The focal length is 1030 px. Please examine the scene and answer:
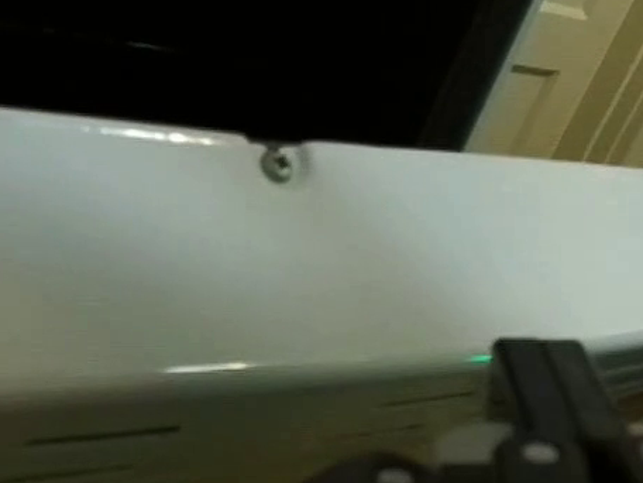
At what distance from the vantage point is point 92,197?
172mm

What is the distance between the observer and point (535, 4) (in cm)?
53.1

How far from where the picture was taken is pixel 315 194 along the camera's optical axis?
20.2cm

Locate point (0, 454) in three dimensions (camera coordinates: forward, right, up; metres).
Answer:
(0.164, -0.051, -0.034)

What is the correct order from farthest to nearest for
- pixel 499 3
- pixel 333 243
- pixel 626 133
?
pixel 626 133 → pixel 499 3 → pixel 333 243

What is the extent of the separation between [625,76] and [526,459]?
5.341 feet

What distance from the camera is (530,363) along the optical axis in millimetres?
155

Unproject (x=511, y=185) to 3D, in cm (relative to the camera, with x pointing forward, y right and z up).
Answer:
(23.7, 4.4, 1.3)

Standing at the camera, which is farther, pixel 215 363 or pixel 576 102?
pixel 576 102

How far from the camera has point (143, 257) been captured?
0.568 ft

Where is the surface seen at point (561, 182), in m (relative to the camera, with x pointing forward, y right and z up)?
(0.249, 0.058, 0.014)

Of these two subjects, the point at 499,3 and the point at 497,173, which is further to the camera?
the point at 499,3

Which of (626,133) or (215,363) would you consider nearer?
(215,363)

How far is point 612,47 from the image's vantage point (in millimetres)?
1661

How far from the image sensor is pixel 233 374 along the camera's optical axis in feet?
0.574

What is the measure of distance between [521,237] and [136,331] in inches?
3.92

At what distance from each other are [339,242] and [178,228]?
0.114 ft

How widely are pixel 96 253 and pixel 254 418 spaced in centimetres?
4.3

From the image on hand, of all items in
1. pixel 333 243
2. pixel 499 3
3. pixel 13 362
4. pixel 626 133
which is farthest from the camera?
pixel 626 133

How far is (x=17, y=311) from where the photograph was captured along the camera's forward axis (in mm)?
157

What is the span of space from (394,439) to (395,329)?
1.41 inches

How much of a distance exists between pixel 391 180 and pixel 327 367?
0.155 ft

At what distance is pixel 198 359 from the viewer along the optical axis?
172mm
